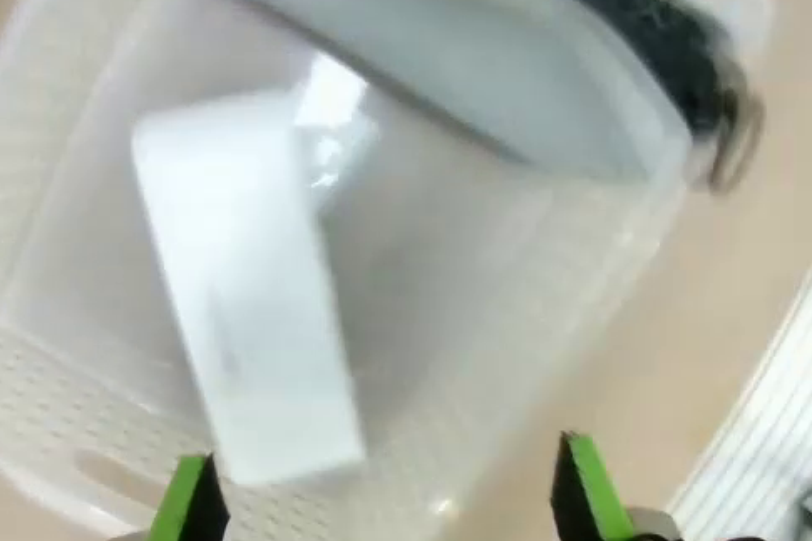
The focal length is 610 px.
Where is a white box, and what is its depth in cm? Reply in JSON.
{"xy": [255, 287], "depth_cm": 18.7}
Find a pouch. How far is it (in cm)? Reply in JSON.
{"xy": [422, 27], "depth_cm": 17.2}
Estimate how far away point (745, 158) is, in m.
0.253
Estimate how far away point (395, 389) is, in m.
0.272
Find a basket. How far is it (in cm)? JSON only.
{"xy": [2, 369], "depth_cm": 22.7}
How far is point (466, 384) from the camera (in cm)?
24.2
